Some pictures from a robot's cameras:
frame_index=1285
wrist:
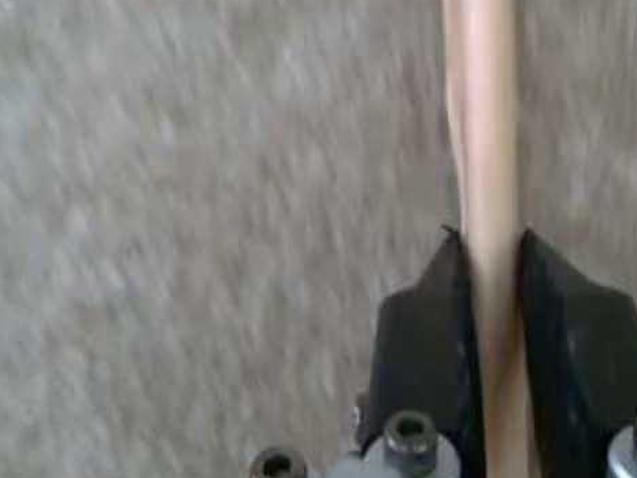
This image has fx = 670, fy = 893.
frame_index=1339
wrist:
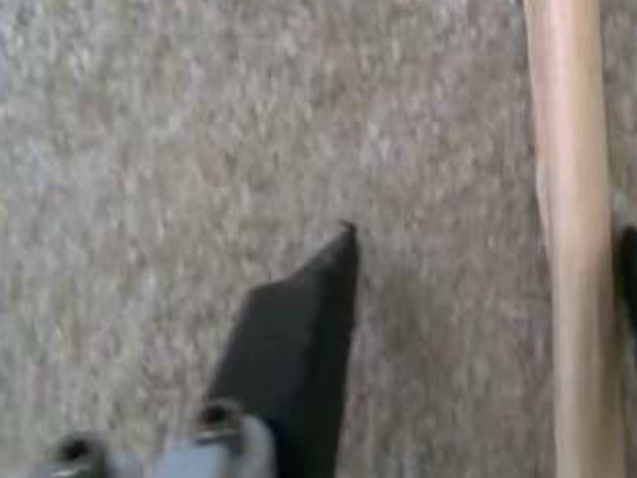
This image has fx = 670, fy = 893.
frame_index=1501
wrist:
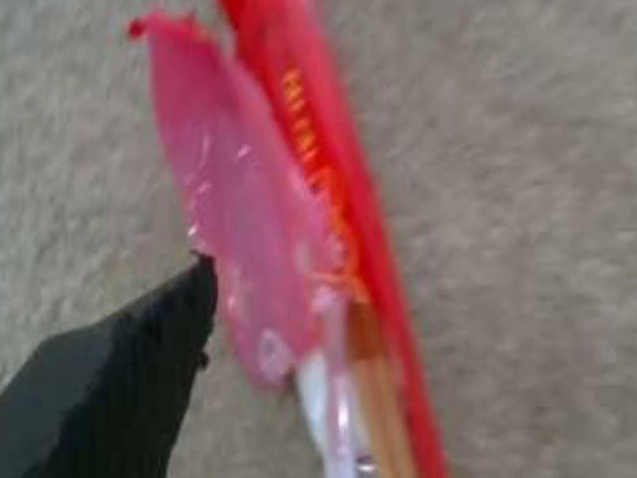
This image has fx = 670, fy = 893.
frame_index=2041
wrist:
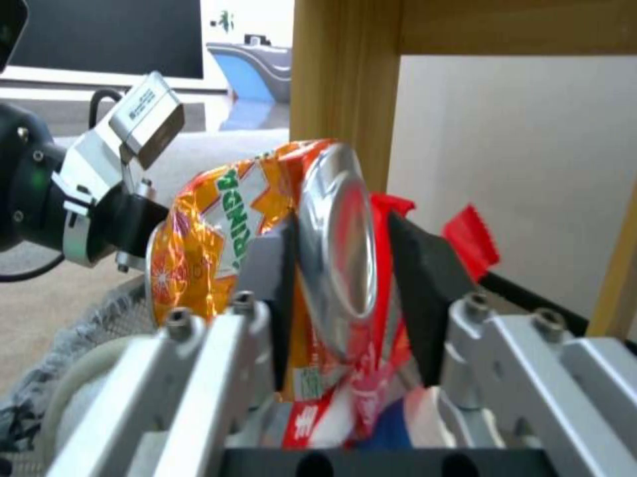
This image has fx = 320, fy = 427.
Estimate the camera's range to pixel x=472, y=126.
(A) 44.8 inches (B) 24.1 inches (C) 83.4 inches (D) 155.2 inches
(A)
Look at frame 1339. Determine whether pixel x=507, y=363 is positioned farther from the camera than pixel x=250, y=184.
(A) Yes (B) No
(B)
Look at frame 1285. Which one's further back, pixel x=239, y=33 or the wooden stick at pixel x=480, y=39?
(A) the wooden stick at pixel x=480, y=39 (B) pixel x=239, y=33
(B)
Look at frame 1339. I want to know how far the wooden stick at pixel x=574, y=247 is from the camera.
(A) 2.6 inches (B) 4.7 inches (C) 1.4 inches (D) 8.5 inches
(B)
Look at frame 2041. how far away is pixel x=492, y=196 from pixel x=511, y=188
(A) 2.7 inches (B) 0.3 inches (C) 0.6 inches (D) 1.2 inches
(A)
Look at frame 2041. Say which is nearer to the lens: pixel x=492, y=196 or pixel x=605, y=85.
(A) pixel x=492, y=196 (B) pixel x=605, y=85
(B)
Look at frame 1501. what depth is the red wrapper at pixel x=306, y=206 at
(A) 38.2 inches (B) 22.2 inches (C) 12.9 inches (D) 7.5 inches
(D)
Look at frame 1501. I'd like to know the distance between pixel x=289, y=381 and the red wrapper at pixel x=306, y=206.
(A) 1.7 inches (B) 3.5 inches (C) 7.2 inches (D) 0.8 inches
(A)
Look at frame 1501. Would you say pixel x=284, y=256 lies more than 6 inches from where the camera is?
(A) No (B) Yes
(B)
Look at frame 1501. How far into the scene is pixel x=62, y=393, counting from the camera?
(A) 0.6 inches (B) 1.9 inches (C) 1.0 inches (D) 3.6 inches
(D)
